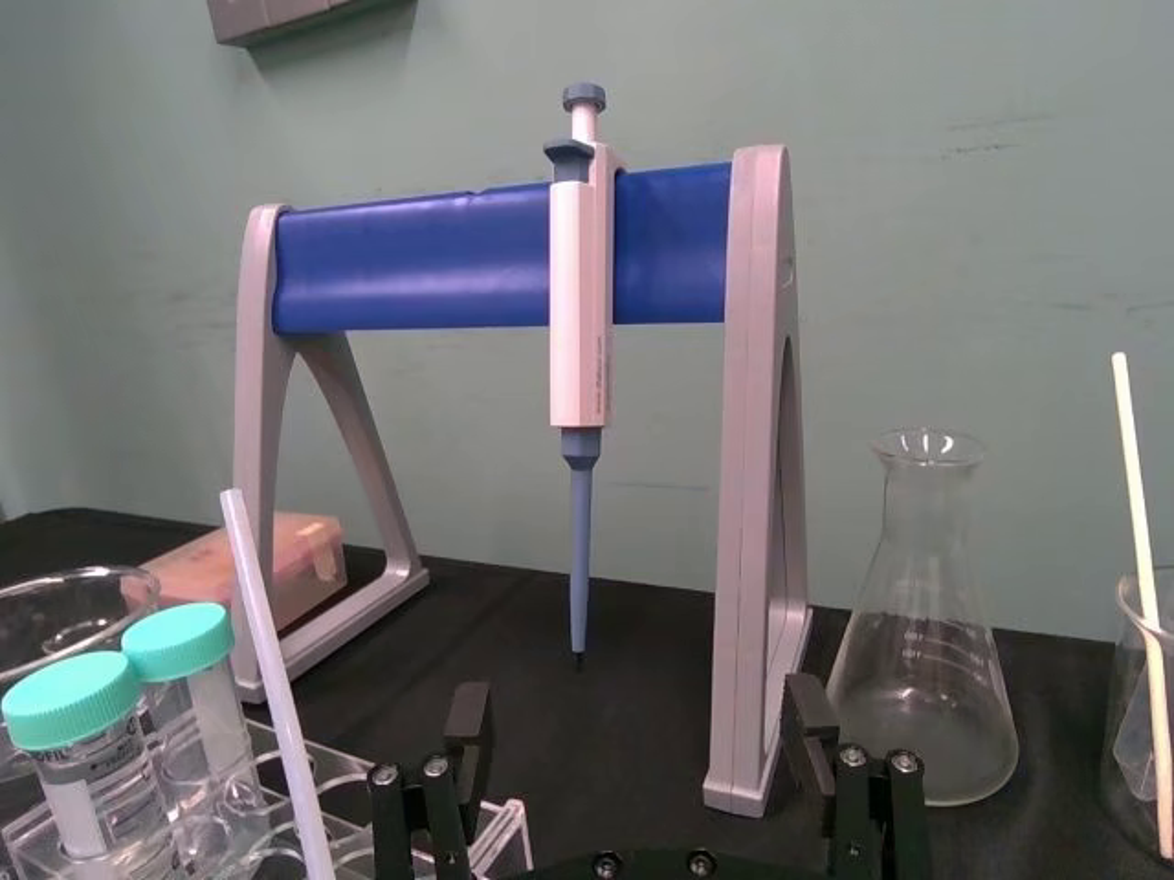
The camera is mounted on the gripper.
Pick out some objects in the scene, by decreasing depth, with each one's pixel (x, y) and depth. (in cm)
- orange plastic box: [309, 565]; 52.2 cm
- glass beaker: [48, 618]; 31.2 cm
- blue pipette stand: [714, 242]; 30.6 cm
- pipette: [582, 189]; 29.6 cm
- glass erlenmeyer flask: [916, 666]; 29.3 cm
- glass beaker: [1129, 789]; 28.0 cm
- vial with teal cap: [180, 655]; 24.5 cm
- vial with teal cap: [76, 717]; 21.6 cm
- white plastic stick: [309, 820]; 20.6 cm

